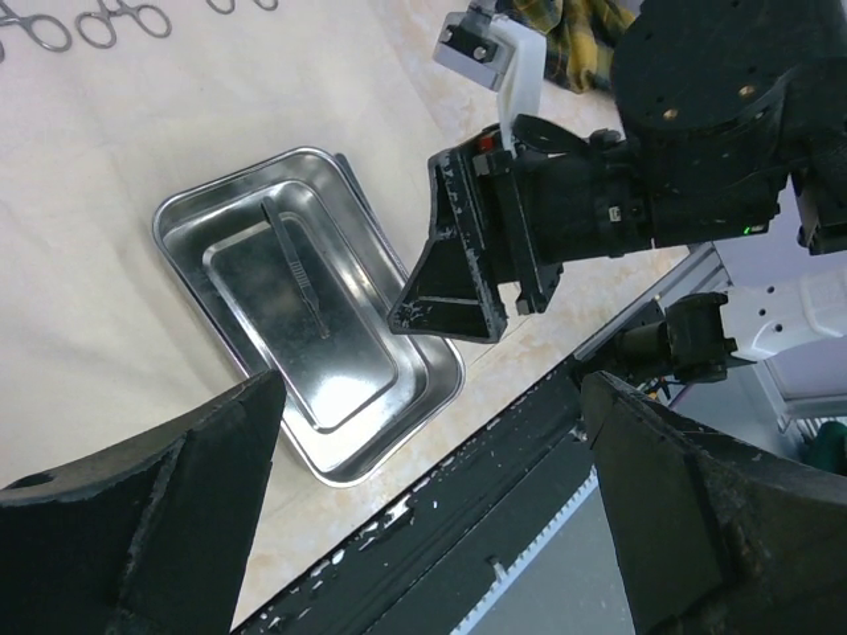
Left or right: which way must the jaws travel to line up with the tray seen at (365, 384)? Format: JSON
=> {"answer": "left"}
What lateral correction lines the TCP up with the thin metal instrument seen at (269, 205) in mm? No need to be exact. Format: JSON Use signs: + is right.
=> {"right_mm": -137}
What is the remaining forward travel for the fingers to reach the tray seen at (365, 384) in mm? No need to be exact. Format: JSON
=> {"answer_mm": 158}
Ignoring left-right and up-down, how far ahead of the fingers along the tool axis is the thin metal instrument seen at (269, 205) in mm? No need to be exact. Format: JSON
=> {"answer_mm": 265}
